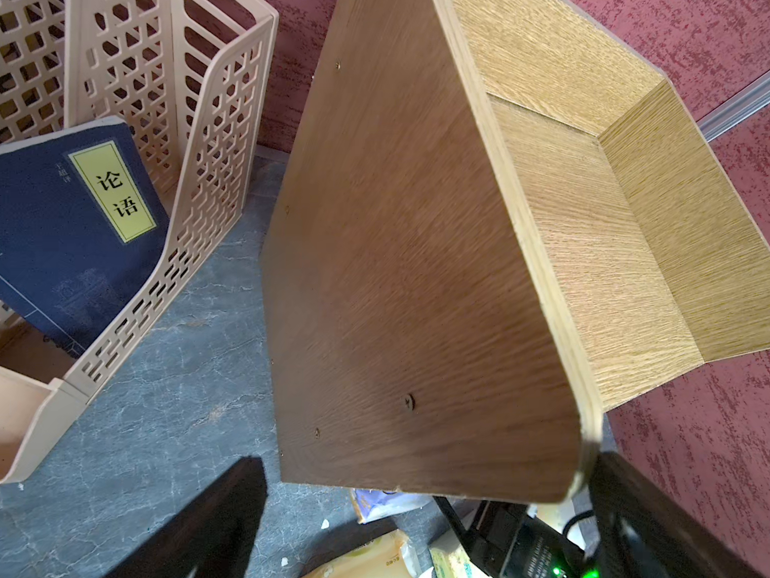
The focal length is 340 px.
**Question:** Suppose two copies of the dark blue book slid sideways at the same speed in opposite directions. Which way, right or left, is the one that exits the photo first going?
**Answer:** Left.

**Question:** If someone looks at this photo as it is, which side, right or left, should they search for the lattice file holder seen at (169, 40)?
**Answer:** Left.

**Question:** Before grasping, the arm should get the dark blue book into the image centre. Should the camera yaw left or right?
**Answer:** Left.

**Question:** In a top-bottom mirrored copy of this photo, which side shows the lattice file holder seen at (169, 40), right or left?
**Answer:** Left.

